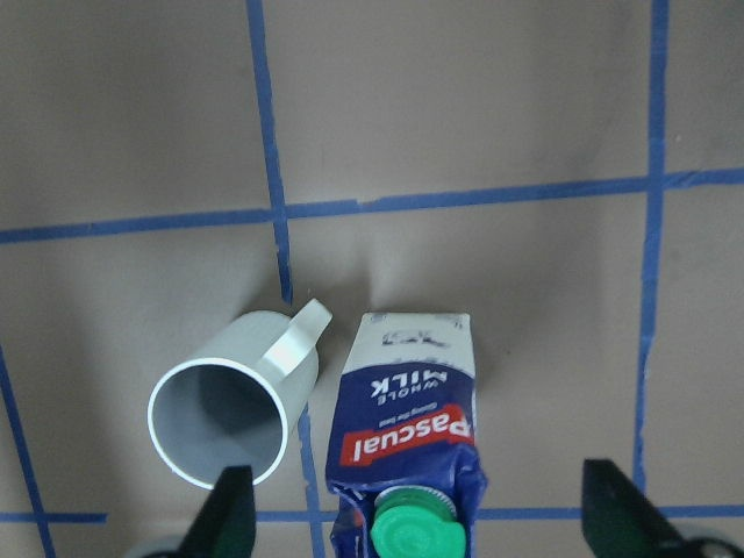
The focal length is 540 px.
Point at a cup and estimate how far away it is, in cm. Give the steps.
Location: (226, 407)
Edge pixels: (192, 482), (266, 310)
Apparent size = √((266 - 192)² + (482 - 310)²) = 187 px
Actual size ≈ 11.8 cm
Depth = focal length × actual size / apparent size = 540 × 11.8 / 187 = 34.1 cm
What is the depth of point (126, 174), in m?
0.369
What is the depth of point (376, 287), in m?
0.373
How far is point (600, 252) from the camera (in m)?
0.352
